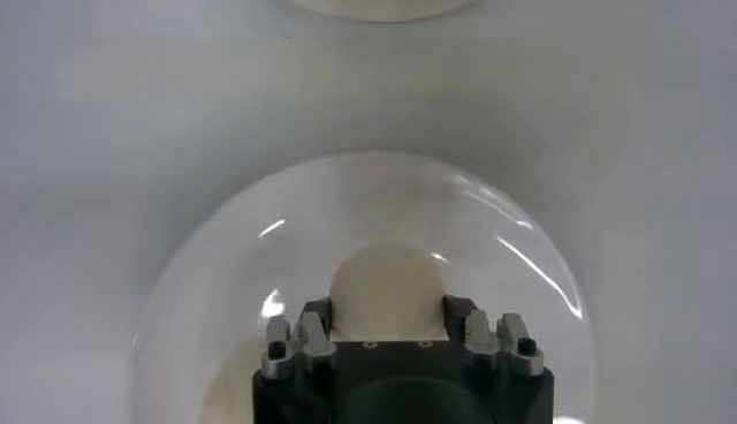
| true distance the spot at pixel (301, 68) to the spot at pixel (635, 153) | 250 millimetres |
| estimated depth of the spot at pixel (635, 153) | 278 millimetres |
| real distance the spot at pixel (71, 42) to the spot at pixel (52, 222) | 120 millimetres |
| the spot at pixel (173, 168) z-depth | 255 millimetres |
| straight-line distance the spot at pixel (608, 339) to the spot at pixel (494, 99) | 198 millimetres |
